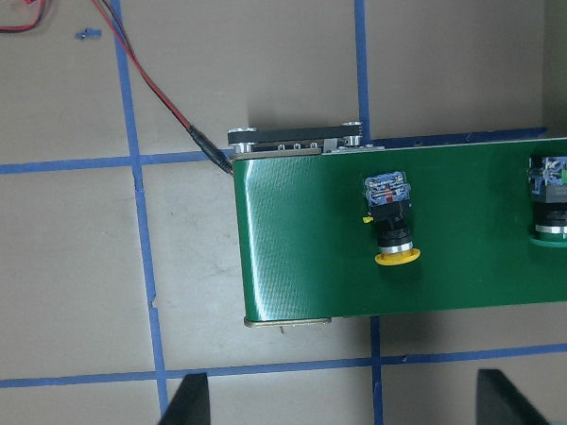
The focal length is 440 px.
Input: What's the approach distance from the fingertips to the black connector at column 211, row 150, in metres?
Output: 0.297 m.
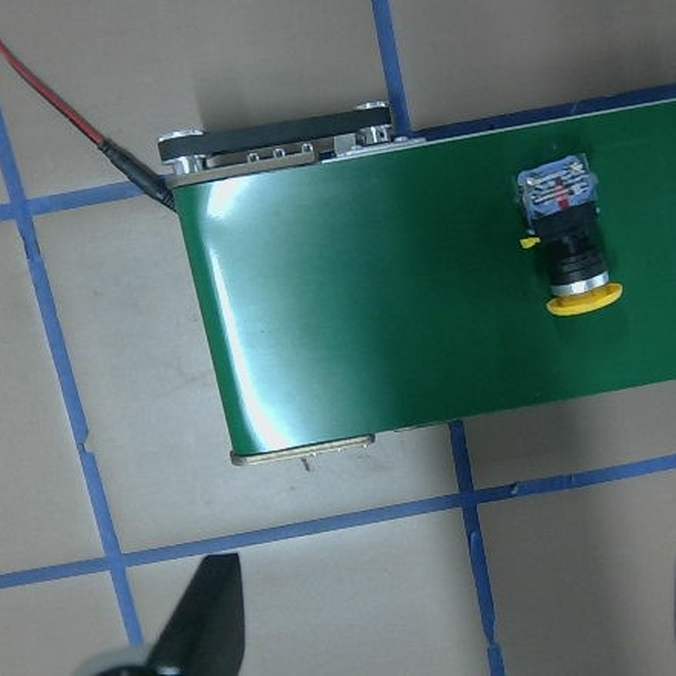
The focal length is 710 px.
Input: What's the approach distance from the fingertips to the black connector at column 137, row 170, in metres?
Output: 0.280 m.
